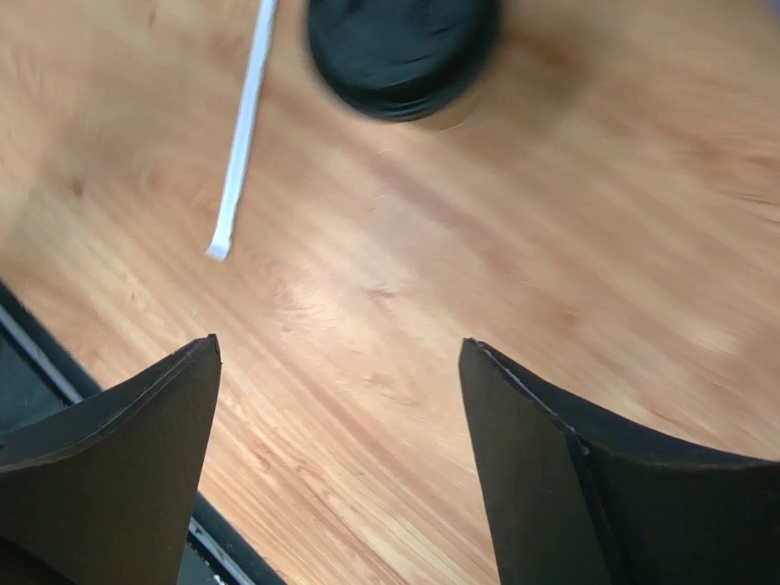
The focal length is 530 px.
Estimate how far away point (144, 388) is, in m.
0.106
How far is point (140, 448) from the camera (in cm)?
9.3
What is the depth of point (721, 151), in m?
0.259
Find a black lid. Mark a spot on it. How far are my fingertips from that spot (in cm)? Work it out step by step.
Where the fingertips would meet: pixel (338, 351), depth ≈ 14.9 cm
Black lid: pixel (399, 49), depth ≈ 21.3 cm
Ahead = object depth - fingertip depth = 21.3 - 14.9 = 6.4 cm
Right of the fingertips ≈ 2.5 cm
Down from the fingertips ≈ -11.5 cm
Total distance = √(ahead² + right² + down²) = √(6.4² + 2.5² + (-11.5)²) = 13.4 cm
